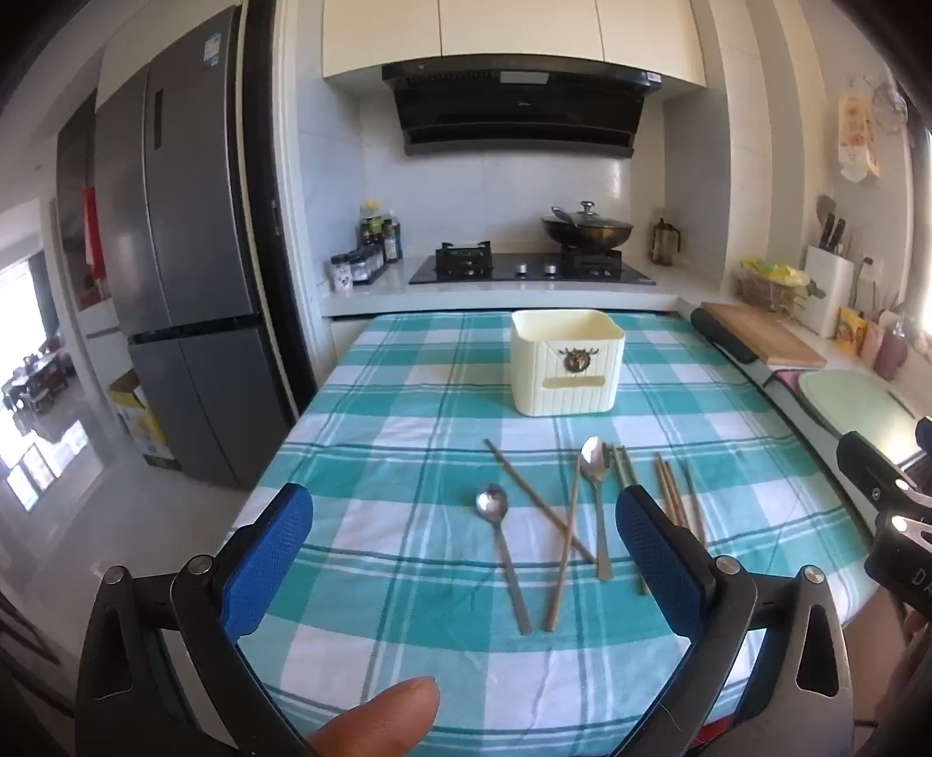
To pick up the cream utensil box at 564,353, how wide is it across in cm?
16.5 centimetres
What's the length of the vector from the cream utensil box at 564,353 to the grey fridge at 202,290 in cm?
106.9 centimetres
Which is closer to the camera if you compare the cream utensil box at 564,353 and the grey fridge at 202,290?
the cream utensil box
